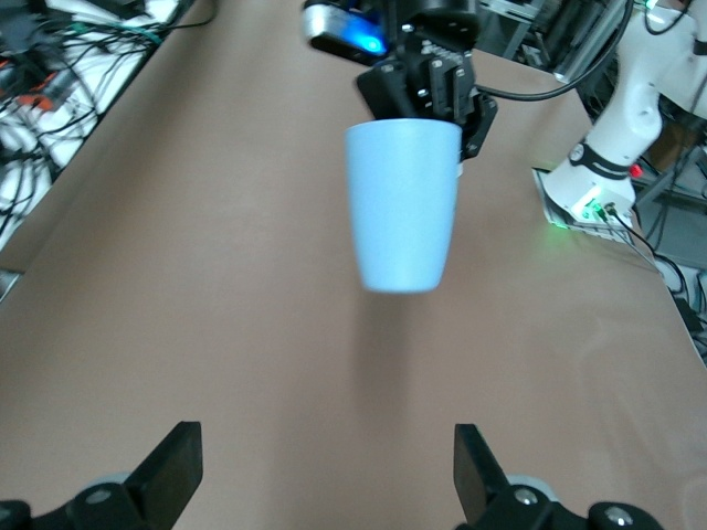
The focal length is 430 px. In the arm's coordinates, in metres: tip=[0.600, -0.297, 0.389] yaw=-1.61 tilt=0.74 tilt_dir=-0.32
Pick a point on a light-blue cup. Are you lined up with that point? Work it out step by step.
Light-blue cup: at (401, 160)
Spot straight below the gripper: (264, 524)
Gap right in the image ≈ 0.043 m
Gap up in the image ≈ 0.173 m
Image right, in the arm's axes = (cos(yaw), sin(yaw)) = (cos(-1.61), sin(-1.61)) = (-0.039, -0.999)
Image up, in the arm's axes = (-sin(yaw), cos(yaw)) = (0.999, -0.039)
Move = gap right × image right + gap up × image up = 0.043 × (-0.039, -0.999) + 0.173 × (0.999, -0.039) = (0.171, -0.050) m
New position = tip + move = (0.600, -0.297) + (0.171, -0.050) = (0.771, -0.347) m
Distance to move = √(0.171² + (-0.050)²) = 0.178 m
Lined up (within 0.02 m)? 0.178 ≥ 0.02, so no
